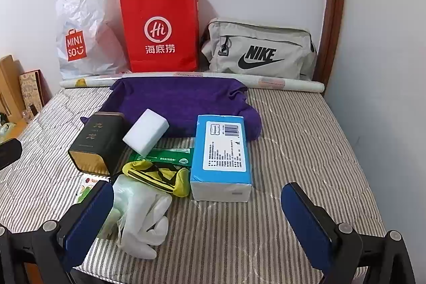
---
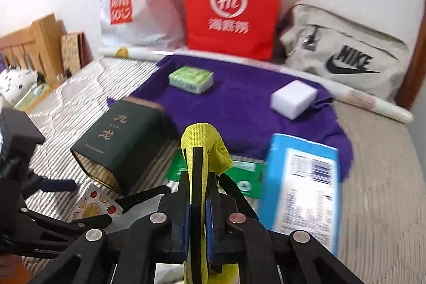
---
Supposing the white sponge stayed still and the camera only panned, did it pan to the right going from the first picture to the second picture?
No
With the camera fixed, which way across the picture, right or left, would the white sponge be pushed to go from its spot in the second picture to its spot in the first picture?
Left
